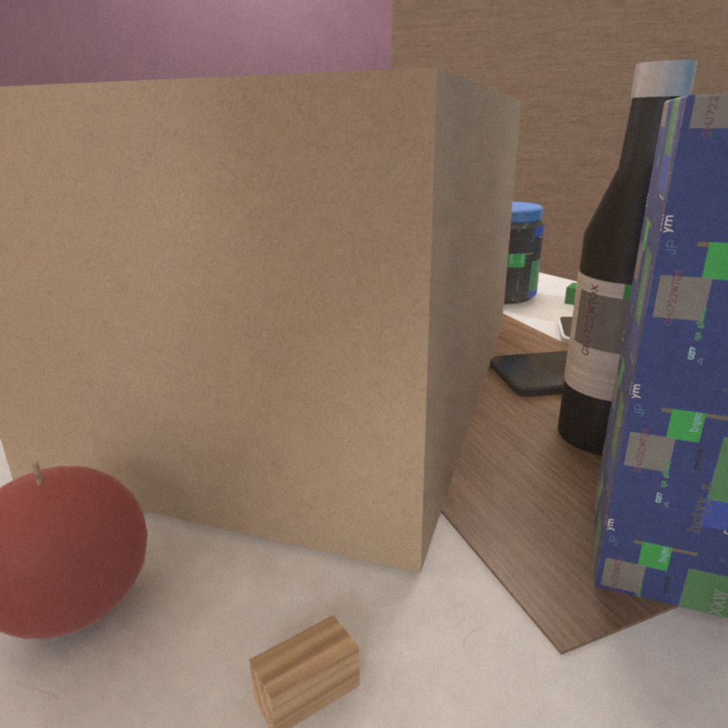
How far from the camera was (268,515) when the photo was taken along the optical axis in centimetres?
29.5

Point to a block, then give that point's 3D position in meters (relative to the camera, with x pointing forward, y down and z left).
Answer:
(305, 673), at (0.206, 0.113, 0.021)

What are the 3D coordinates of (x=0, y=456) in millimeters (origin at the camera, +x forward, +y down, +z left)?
(386, 63, 247)

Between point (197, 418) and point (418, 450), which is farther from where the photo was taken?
point (197, 418)

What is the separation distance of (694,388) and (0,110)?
1.040ft

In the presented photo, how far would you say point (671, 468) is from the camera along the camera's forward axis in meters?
0.233

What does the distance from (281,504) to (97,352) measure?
0.122 metres

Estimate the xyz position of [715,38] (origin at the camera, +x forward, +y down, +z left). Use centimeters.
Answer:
(310.6, -177.9, -192.6)

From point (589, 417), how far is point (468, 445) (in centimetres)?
8.0

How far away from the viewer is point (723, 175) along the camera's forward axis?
190mm

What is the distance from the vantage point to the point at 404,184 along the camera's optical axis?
0.210m

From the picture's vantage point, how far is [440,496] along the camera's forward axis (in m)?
0.311

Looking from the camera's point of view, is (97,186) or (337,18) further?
(337,18)

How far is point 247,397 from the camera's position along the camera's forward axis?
270 mm

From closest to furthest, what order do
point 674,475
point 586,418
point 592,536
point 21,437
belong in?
point 674,475
point 592,536
point 21,437
point 586,418

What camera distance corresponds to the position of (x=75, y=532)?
0.225m

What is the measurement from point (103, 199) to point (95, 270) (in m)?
0.035

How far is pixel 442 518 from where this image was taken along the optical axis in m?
0.319
